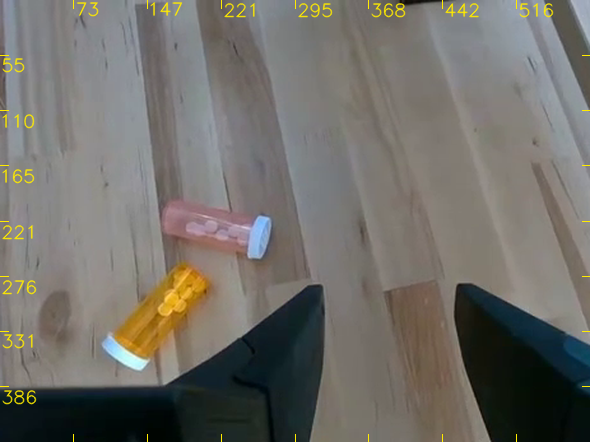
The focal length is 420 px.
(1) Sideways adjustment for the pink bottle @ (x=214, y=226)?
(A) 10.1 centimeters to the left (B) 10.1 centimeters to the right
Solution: (A) 10.1 centimeters to the left
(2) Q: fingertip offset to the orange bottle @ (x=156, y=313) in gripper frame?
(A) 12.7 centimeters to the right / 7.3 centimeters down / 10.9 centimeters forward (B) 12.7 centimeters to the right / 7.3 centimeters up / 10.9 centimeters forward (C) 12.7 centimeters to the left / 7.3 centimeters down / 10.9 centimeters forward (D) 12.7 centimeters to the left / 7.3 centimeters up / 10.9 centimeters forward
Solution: (C) 12.7 centimeters to the left / 7.3 centimeters down / 10.9 centimeters forward
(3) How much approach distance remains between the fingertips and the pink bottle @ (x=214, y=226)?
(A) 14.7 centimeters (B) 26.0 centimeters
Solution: (A) 14.7 centimeters
